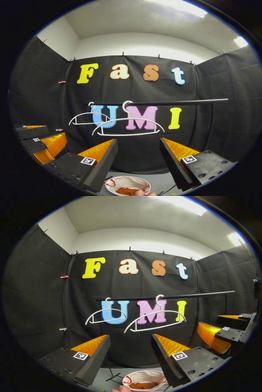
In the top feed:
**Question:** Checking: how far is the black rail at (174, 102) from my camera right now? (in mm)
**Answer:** 276 mm from the camera.

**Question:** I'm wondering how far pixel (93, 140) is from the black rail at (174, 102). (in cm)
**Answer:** It comes to 102.4 cm.

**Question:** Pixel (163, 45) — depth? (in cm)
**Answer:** It's 118.6 cm away.

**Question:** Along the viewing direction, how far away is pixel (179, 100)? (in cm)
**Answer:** It's about 94.7 cm away.

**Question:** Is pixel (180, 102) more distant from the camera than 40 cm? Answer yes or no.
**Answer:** No

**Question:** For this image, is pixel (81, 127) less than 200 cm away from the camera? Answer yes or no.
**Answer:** Yes

